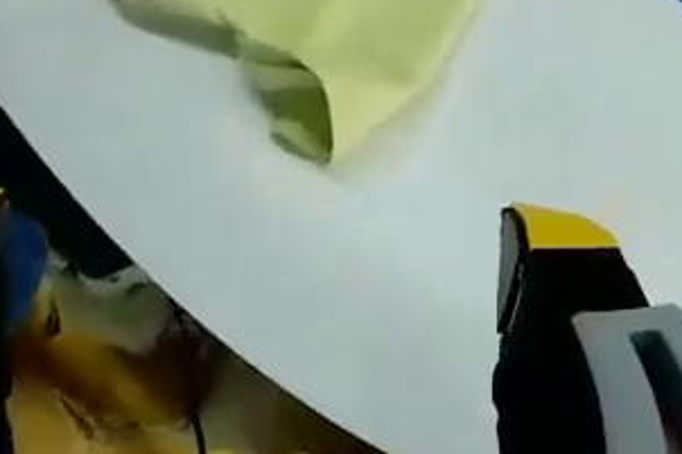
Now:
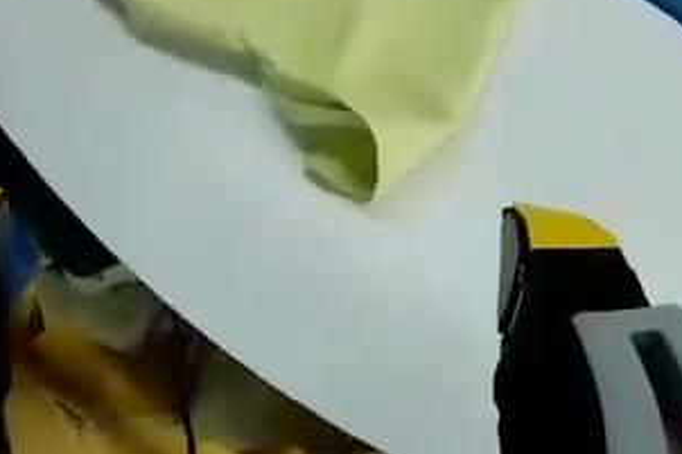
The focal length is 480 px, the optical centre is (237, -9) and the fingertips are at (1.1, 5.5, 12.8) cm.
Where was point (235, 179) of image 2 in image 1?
[206, 144]
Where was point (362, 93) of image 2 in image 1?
[327, 59]
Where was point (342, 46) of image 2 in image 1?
[314, 21]
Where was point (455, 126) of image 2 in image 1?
[420, 88]
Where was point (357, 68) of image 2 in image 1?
[327, 40]
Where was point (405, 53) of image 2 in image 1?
[374, 25]
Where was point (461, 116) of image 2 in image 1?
[427, 77]
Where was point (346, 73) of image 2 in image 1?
[315, 43]
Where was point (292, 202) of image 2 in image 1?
[259, 166]
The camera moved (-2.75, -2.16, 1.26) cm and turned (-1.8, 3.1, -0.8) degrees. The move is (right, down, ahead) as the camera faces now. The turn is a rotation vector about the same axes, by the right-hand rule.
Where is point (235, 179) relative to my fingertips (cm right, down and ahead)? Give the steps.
Same point in image 1: (206, 144)
Lens distortion: small
With the camera's turn undone = (206, 144) rotated by (1.8, -3.1, 0.8) degrees = (178, 128)
Disparity in x = 178 - 235 = -57 px
Pixels from centre = 178 - 237 = -59 px
Depth = (focal length × move right - pixels from centre × move ahead) / disparity = (480 × (-2.75) - (-59) × 1.26) / (-57) = (-1320 - (-74.34)) / (-57) = -1245.66 / (-57) = 21.9 cm
Right of the camera ≈ -0.1 cm
Down from the camera ≈ 9.0 cm
Offset = (right, down, depth) - fingertips = (-0.1, 9.0, 21.9) - (1.1, 5.5, 12.8) = (-1.2, 3.5, 9.1) cm
Between the fingers? no
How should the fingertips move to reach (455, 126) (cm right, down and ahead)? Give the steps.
Same point in image 1: (420, 88)
Lens distortion: too large to triangulate
Depth by eye ≈ 19.2 cm
Right of the camera ≈ 9.7 cm
Down from the camera ≈ 6.0 cm
Offset = (right, down, depth) - fingertips = (9.7, 6.0, 19.2) - (1.1, 5.5, 12.8) = (8.6, 0.5, 6.4) cm
Between the fingers? no
